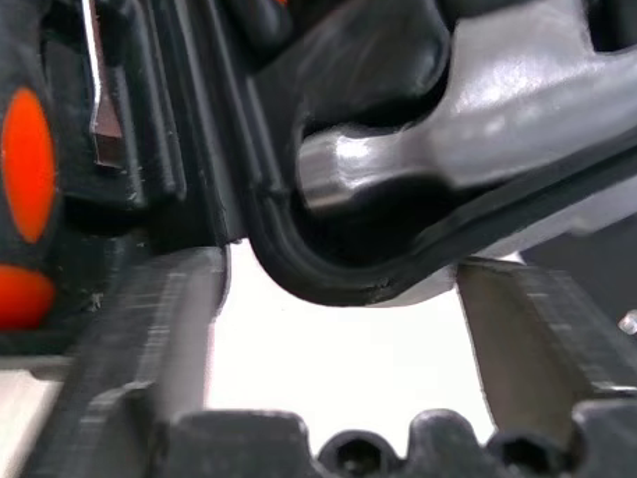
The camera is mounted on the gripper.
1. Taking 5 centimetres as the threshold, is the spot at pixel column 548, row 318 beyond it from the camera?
yes
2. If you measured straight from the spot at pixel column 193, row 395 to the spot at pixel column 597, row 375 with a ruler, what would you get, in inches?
Looks like 2.0 inches.
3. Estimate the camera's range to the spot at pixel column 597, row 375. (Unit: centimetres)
I'd estimate 6.4 centimetres.
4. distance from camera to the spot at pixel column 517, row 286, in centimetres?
8.3 centimetres, roughly.
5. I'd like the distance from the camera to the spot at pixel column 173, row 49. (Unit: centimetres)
I'd estimate 17.2 centimetres.
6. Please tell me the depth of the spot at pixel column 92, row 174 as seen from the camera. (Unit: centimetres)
Estimated at 13.5 centimetres.
